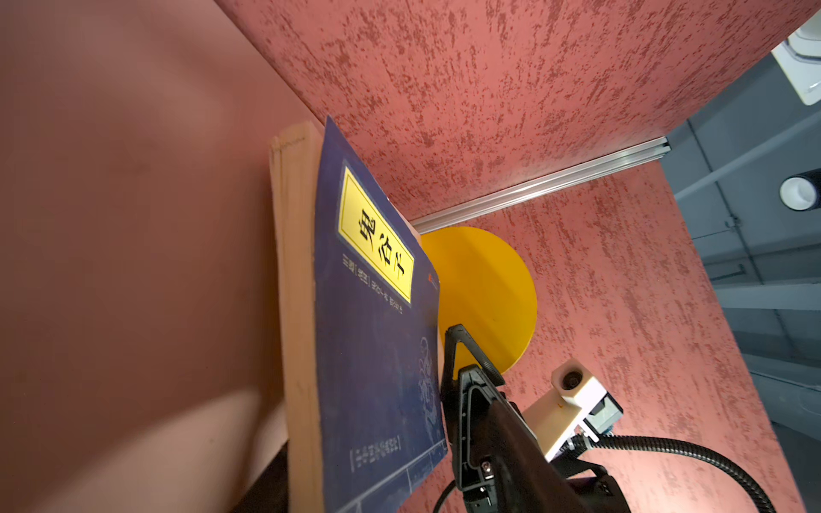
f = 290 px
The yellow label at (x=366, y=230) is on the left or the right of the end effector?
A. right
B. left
B. left
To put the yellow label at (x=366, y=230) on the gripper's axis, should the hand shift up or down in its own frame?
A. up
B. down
A. up
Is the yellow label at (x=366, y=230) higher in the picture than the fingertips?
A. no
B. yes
B. yes
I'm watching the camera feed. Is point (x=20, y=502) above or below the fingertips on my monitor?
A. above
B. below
B. below
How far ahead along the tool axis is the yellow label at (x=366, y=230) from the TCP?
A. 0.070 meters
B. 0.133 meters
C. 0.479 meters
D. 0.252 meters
A. 0.070 meters
